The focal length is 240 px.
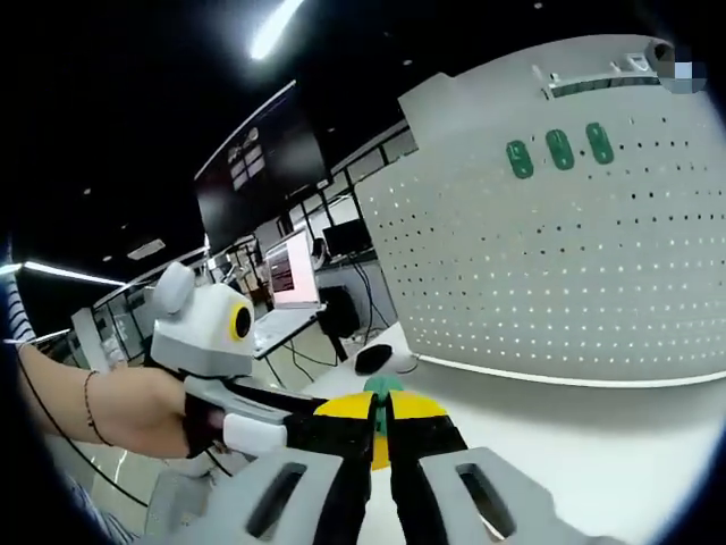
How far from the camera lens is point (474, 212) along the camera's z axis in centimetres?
28.3

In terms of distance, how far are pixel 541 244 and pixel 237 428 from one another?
32.4 cm

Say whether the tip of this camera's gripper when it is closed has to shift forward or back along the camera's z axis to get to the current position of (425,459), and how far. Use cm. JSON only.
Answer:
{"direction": "back", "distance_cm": 7.6}

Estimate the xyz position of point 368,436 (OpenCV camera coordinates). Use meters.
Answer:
(-0.003, 0.052, 0.067)

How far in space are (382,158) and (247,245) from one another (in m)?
2.877

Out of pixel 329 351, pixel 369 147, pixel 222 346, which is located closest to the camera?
pixel 222 346

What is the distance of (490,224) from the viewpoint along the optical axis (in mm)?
274

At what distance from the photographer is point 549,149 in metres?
0.179

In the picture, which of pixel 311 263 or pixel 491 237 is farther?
pixel 311 263

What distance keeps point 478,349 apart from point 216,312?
0.371 meters

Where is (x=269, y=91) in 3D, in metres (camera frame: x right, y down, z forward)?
(-1.075, -1.872, 1.656)

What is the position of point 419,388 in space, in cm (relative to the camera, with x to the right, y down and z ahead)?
(7.5, 19.6, 39.6)

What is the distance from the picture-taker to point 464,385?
0.361 m

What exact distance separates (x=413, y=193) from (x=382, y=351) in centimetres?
36.3

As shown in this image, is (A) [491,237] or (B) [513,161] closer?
(B) [513,161]

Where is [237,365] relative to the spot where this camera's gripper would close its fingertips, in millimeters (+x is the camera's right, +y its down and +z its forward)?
(-112, 6, 17)

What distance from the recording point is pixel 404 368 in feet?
1.543

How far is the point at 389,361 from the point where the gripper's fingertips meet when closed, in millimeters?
412

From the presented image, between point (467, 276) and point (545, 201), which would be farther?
point (467, 276)

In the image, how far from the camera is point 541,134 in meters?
0.177

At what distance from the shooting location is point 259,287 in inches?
160.14

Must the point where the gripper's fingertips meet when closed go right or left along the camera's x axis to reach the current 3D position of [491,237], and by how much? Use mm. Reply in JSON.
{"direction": "right", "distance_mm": 135}

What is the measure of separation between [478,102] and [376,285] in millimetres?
2398

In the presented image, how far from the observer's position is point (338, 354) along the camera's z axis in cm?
89.2

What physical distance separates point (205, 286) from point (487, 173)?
30.6 cm

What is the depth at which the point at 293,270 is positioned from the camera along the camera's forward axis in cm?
75.7

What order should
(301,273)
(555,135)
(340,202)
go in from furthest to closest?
(340,202)
(301,273)
(555,135)
